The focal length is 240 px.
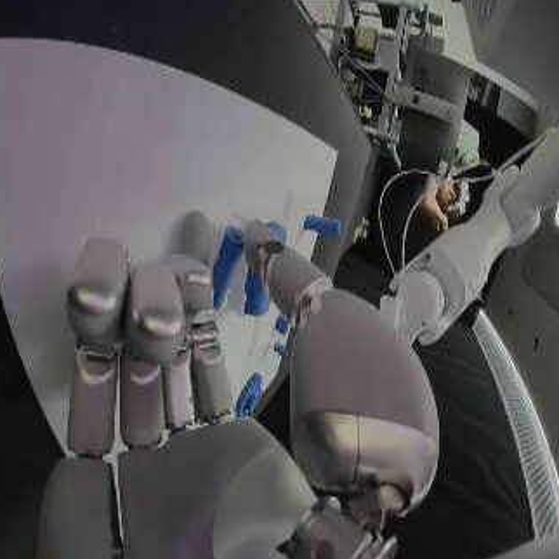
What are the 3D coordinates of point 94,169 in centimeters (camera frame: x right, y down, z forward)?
(-7.2, -3.7, 7.0)

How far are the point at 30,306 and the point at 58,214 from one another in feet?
0.107

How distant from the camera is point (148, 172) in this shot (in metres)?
0.094

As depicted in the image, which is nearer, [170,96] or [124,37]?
[124,37]

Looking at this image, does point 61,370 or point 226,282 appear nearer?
point 61,370

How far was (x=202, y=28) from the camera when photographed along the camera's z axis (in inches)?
3.55

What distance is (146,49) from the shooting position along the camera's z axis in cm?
7.1

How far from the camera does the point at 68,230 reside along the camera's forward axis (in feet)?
0.217

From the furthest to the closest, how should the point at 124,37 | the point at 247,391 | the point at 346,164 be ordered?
the point at 346,164 > the point at 247,391 > the point at 124,37

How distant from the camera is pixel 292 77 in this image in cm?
17.8

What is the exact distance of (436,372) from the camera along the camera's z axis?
1658 millimetres

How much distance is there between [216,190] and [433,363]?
2157 millimetres

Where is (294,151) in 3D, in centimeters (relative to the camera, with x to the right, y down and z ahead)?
(1.7, -10.0, 21.9)

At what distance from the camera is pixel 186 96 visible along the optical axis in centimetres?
9.8

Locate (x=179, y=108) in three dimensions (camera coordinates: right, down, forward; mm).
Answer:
(-47, -69, 97)

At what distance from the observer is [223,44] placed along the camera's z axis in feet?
0.345

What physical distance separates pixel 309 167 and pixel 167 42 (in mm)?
205

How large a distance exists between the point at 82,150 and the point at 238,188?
0.108 m

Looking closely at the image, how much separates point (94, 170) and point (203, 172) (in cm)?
6.5

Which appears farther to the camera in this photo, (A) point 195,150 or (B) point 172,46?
(A) point 195,150

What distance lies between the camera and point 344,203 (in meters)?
0.519

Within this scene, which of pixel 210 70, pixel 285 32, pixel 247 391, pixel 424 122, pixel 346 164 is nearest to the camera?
pixel 210 70

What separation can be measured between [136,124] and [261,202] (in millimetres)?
121
